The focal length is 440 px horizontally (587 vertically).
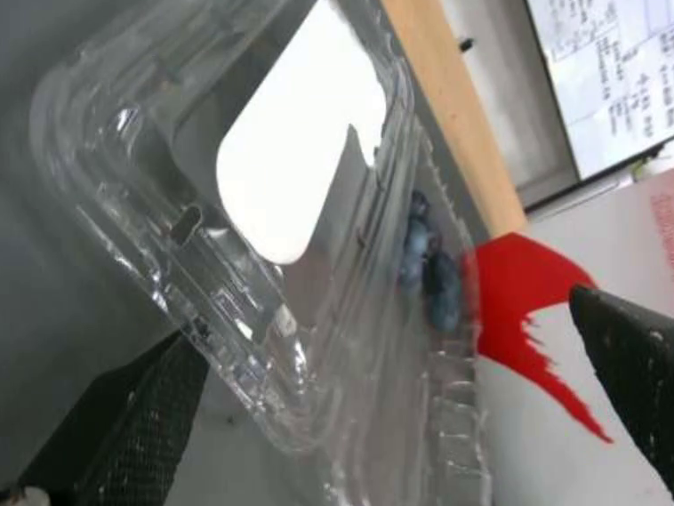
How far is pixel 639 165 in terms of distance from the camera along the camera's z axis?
2.71 m

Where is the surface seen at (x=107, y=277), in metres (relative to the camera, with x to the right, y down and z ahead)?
(-0.063, 0.005, 0.121)

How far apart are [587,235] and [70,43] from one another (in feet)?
1.03

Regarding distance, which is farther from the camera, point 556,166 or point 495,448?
point 556,166

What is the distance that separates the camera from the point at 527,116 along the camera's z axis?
2.98m

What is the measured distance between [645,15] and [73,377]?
9.367 ft

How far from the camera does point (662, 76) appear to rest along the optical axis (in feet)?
7.82

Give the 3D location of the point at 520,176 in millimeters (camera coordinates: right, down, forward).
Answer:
(1393, -432, 3254)

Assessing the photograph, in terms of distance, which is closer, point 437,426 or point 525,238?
point 437,426

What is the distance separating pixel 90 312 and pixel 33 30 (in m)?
0.06

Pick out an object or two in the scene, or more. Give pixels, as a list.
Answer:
- berries (433, 268)

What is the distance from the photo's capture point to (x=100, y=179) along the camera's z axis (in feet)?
0.41

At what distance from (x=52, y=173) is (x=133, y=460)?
0.07 meters

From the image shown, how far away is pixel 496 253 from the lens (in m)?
0.34

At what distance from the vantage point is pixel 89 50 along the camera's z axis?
0.13m

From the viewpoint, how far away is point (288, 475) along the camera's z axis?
155mm

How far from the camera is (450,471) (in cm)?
25.5

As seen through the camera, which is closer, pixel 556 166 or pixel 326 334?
pixel 326 334
